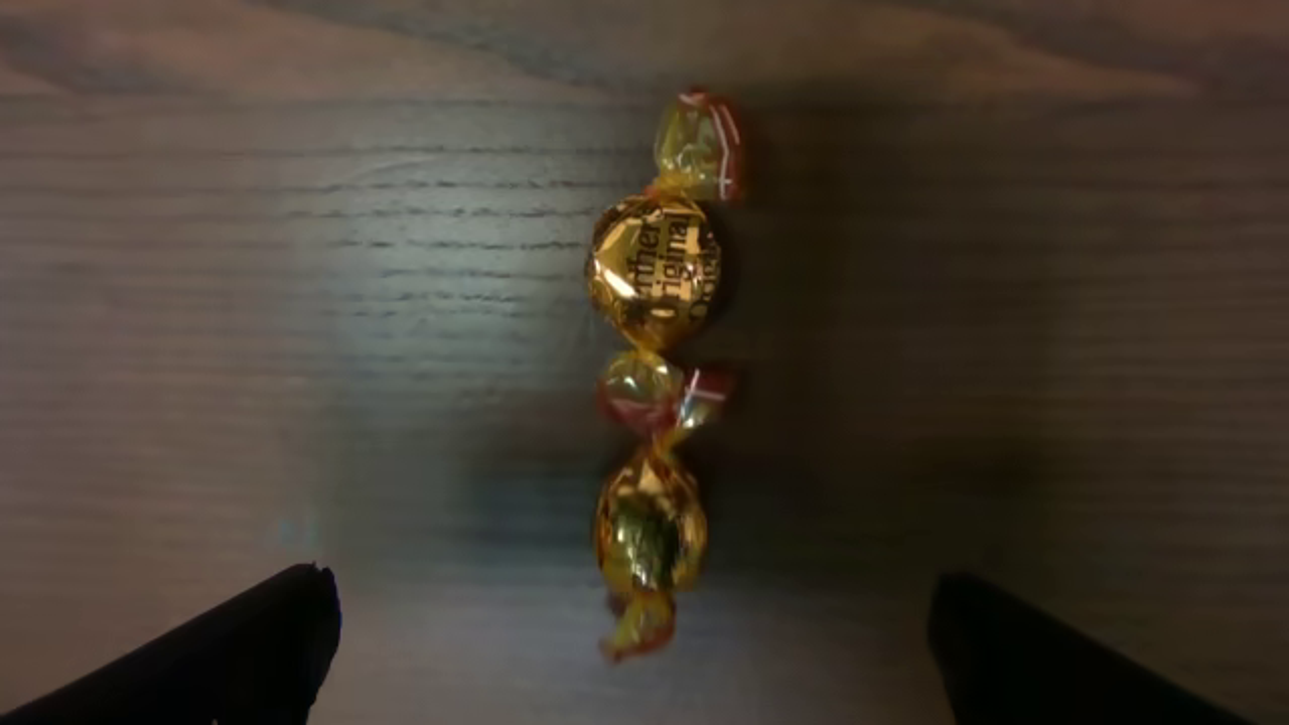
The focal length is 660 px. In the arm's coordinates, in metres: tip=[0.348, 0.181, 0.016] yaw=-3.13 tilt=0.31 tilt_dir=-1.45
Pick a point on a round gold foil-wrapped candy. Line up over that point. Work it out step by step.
Round gold foil-wrapped candy: pixel (655, 252)
Spot straight below the gripper: (646, 530)
Offset right in the image ≈ 0.001 m
Offset up in the image ≈ 0.047 m
Image right, in the arm's axes = (cos(yaw), sin(yaw)) = (cos(-3.13), sin(-3.13)) = (-1.000, -0.012)
Image up, in the arm's axes = (-sin(yaw), cos(yaw)) = (0.012, -1.000)
Move = offset right × image right + offset up × image up = 0.001 × (-1.000, -0.012) + 0.047 × (0.012, -1.000) = (0.000, -0.047) m
New position = tip + move = (0.348, 0.181) + (0.000, -0.047) = (0.348, 0.134) m
Distance to move = √(0.000² + (-0.047)²) = 0.047 m
Lined up before moving (within 0.02 m)? 0.047 ≥ 0.02, so no
